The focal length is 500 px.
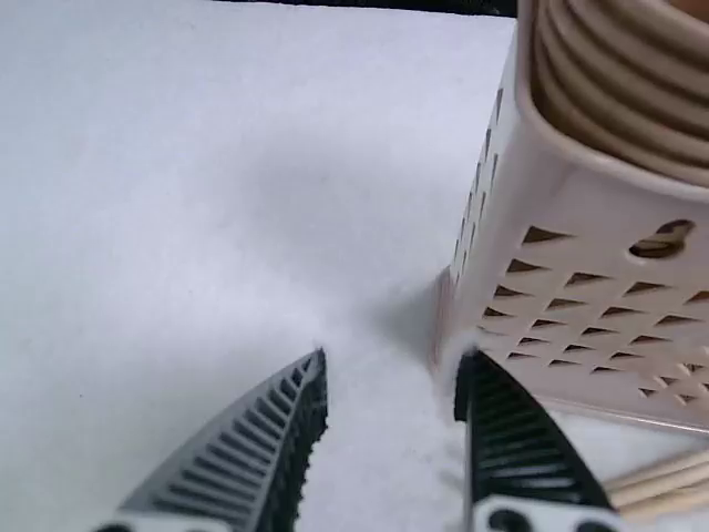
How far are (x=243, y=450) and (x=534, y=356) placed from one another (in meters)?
0.12

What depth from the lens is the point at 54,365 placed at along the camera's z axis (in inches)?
9.48

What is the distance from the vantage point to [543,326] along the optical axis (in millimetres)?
160

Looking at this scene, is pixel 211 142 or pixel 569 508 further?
pixel 211 142

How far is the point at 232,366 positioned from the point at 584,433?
0.16 m

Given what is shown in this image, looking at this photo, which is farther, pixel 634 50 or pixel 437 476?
pixel 437 476

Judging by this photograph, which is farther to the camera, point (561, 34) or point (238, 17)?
point (238, 17)

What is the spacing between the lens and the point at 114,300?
0.26 m

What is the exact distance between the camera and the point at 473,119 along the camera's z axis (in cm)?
32.1

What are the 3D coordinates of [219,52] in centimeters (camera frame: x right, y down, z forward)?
(-9.6, -15.5, 36.1)

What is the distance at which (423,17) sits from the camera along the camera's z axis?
37.8cm

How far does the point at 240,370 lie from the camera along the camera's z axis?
0.779 ft

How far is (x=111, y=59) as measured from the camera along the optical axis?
1.175 feet

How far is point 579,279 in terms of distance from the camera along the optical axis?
0.432ft

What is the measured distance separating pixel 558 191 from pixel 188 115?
11.05 inches

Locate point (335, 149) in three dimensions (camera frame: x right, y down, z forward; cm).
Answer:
(-1.2, -7.4, 31.1)

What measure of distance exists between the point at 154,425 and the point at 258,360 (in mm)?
53
